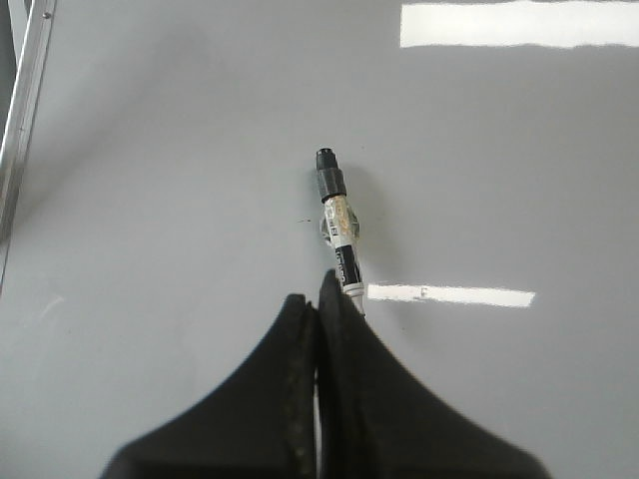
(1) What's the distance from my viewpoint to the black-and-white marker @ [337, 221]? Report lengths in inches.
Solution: Estimated at 14.0 in.
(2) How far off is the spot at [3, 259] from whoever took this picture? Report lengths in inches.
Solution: The camera is 15.0 in from the spot at [3, 259].
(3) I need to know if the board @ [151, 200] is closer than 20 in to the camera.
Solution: yes
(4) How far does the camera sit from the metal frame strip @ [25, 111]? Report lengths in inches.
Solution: Its depth is about 16.1 in.
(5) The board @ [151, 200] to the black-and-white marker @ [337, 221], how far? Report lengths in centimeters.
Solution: Looks like 15.2 cm.
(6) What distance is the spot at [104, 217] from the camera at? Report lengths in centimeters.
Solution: 38.8 cm, roughly.
